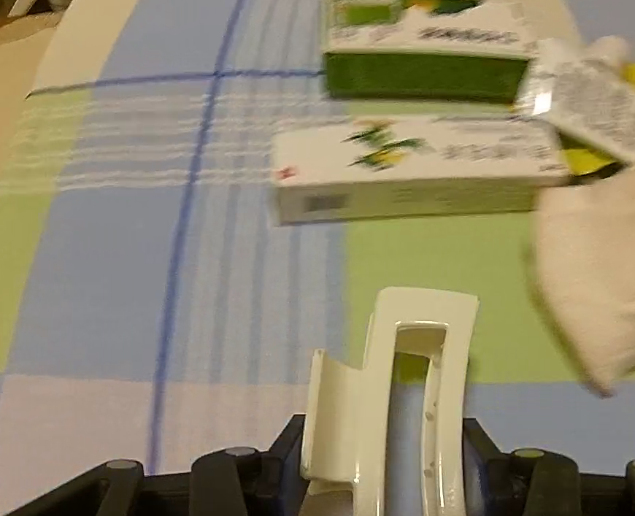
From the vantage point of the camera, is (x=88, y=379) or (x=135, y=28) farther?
(x=135, y=28)

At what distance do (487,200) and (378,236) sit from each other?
51 millimetres

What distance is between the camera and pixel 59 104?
0.952ft

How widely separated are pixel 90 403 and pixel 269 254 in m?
0.098

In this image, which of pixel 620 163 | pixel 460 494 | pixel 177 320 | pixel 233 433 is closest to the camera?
pixel 460 494

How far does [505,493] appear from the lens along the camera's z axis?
9.4cm

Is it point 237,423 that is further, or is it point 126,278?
point 126,278

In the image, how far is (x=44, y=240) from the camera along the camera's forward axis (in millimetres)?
242

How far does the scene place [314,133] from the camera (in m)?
0.231

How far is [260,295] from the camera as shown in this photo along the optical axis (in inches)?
8.73

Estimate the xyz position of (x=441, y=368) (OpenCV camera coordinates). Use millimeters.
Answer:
(34, 30, 143)

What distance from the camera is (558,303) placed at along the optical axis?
0.638 ft

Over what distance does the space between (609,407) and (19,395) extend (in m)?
0.244

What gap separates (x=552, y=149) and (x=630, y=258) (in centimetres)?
6.6

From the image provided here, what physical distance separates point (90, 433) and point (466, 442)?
0.475 feet

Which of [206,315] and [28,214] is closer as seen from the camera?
[206,315]

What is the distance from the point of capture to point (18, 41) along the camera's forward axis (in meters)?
0.792

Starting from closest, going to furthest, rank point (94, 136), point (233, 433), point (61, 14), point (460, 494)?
point (460, 494), point (233, 433), point (94, 136), point (61, 14)

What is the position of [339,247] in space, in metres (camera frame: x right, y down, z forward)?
(0.009, -0.004, 0.232)

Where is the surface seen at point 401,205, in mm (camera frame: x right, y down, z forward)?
(36, -23, 231)

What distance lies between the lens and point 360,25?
0.261 meters

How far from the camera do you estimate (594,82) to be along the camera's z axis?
23.0 cm

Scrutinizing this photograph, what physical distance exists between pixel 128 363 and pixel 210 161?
105 millimetres
